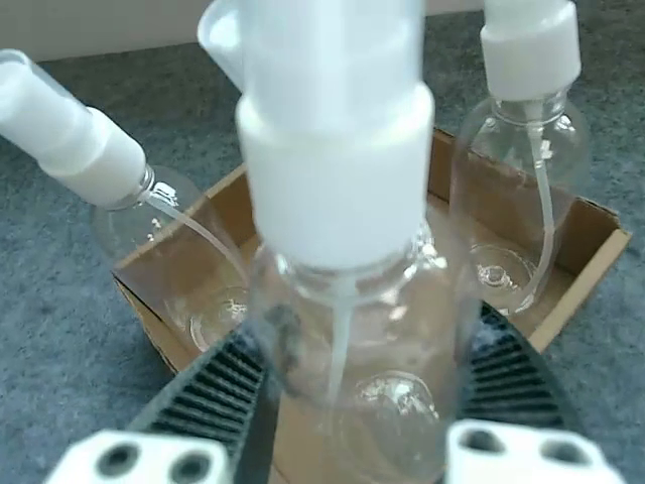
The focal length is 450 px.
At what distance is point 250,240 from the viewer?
0.250 metres

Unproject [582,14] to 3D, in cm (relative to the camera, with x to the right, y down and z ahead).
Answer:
(18.0, -15.7, 31.5)

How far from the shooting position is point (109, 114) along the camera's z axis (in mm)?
362

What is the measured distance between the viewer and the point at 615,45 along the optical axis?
0.291 m

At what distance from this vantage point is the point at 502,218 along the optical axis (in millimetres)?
160

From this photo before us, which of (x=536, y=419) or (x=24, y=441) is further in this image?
(x=24, y=441)

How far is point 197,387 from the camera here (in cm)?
9.5

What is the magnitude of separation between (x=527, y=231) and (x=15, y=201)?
1.074 ft

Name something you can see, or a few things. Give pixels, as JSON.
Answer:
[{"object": "upright bottle", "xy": [348, 292]}]

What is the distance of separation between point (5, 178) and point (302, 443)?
0.302m

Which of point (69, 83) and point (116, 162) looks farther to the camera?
point (69, 83)

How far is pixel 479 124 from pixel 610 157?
0.146 metres

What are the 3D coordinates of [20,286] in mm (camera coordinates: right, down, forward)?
(-176, 27, 267)

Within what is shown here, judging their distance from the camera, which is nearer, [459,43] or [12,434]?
[12,434]

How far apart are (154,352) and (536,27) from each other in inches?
8.10

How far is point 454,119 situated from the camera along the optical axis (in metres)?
0.280

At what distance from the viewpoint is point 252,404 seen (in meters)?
0.094

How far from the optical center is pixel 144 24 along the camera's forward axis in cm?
39.0
